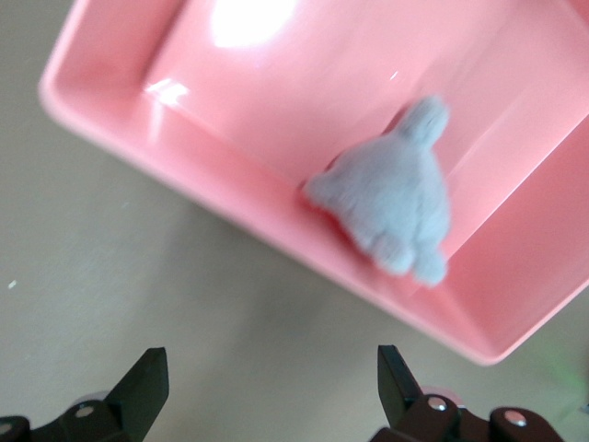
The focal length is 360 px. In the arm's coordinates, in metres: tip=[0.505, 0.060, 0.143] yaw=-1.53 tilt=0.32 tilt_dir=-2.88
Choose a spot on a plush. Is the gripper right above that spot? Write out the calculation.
Plush: at (383, 188)
Spot straight below the gripper: (268, 218)
Offset right in the picture ≈ 0.075 m
Offset up in the picture ≈ 0.046 m
Picture right, in the arm's axes = (cos(yaw), sin(yaw)) = (cos(-1.53), sin(-1.53)) = (0.041, -0.999)
Picture up, in the arm's axes = (-sin(yaw), cos(yaw)) = (0.999, 0.041)
Move = offset right × picture right + offset up × picture up = 0.075 × (0.041, -0.999) + 0.046 × (0.999, 0.041) = (0.049, -0.073) m
New position = tip + move = (0.505, 0.060) + (0.049, -0.073) = (0.554, -0.013) m
Length of the move = √(0.049² + (-0.073)²) = 0.088 m
Lined up (within 0.02 m)? 0.088 ≥ 0.02, so no
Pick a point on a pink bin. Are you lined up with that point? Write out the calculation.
Pink bin: at (230, 98)
Spot straight below the gripper: (268, 218)
Offset right in the picture ≈ -0.024 m
Offset up in the picture ≈ 0.097 m
Picture right, in the arm's axes = (cos(yaw), sin(yaw)) = (cos(-1.53), sin(-1.53)) = (0.041, -0.999)
Picture up, in the arm's axes = (-sin(yaw), cos(yaw)) = (0.999, 0.041)
Move = offset right × picture right + offset up × picture up = -0.024 × (0.041, -0.999) + 0.097 × (0.999, 0.041) = (0.096, 0.028) m
New position = tip + move = (0.505, 0.060) + (0.096, 0.028) = (0.601, 0.088) m
Length of the move = √(0.096² + 0.028²) = 0.100 m
Lined up (within 0.02 m)? 0.100 ≥ 0.02, so no
